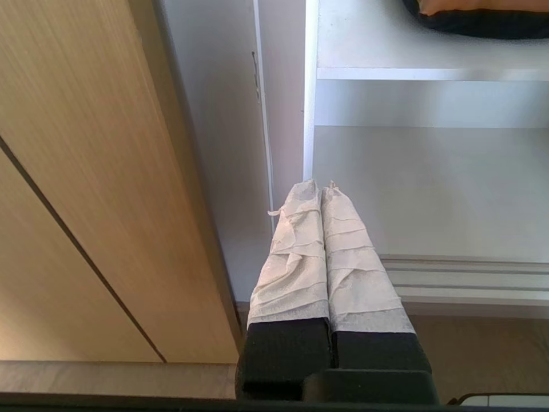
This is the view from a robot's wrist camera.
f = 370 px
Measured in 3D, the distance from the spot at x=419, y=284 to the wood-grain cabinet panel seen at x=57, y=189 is 77.9 centimeters.
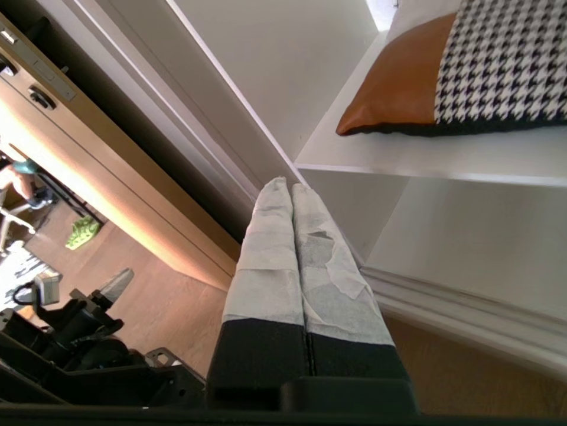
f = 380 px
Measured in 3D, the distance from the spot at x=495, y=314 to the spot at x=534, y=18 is 66.2 centimeters.
